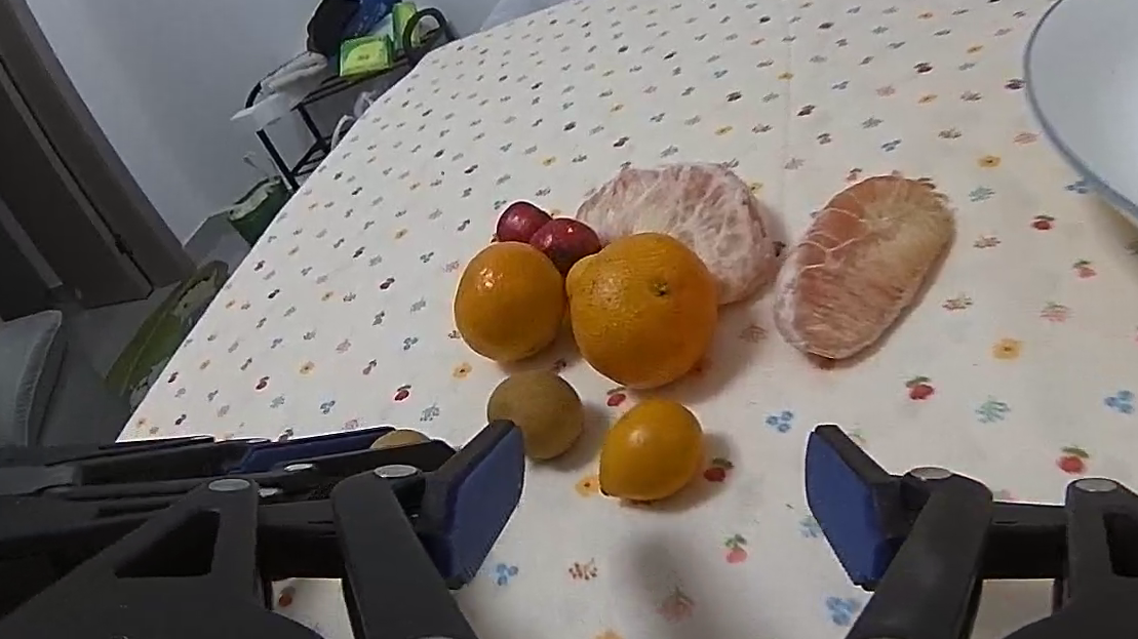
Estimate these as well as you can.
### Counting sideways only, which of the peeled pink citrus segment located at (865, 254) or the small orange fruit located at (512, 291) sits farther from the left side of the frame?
The peeled pink citrus segment

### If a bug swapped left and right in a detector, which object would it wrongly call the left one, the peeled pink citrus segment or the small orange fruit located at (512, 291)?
The peeled pink citrus segment

